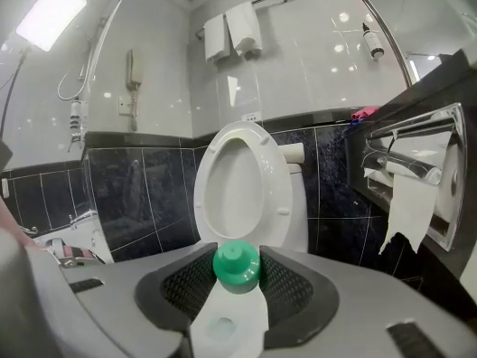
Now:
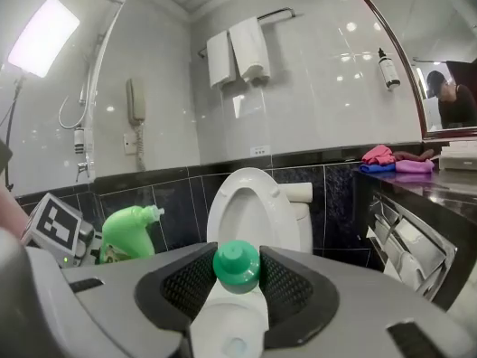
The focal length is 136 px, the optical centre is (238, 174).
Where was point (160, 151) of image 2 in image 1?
[153, 117]
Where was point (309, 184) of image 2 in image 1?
[300, 145]
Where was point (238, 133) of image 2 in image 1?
[231, 103]
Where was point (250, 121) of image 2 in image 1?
[242, 91]
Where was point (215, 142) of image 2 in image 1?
[208, 114]
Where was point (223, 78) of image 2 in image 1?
[218, 51]
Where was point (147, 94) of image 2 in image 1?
[145, 65]
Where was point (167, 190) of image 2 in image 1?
[157, 156]
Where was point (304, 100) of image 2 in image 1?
[294, 69]
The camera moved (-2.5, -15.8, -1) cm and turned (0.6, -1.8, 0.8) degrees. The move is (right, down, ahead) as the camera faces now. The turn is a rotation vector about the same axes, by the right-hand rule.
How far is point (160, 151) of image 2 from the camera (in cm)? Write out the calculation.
Match in image 1: (153, 117)
Lens distortion: too large to triangulate
Estimated depth ≈ 62.0 cm
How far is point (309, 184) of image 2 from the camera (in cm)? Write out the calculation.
Match in image 1: (300, 145)
Lens distortion: too large to triangulate
Estimated depth ≈ 51.6 cm
